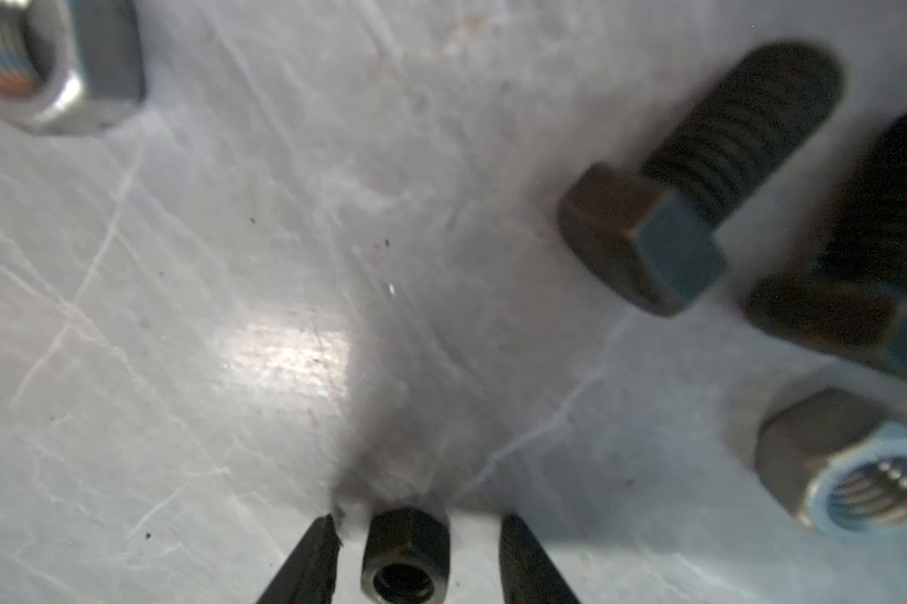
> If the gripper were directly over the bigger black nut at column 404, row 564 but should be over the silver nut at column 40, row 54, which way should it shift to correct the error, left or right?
Left.
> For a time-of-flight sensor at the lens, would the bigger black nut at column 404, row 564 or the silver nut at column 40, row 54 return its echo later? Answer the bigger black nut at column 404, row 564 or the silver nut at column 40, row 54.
The bigger black nut.
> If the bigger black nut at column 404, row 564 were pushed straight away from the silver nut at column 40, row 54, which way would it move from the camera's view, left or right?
Right.
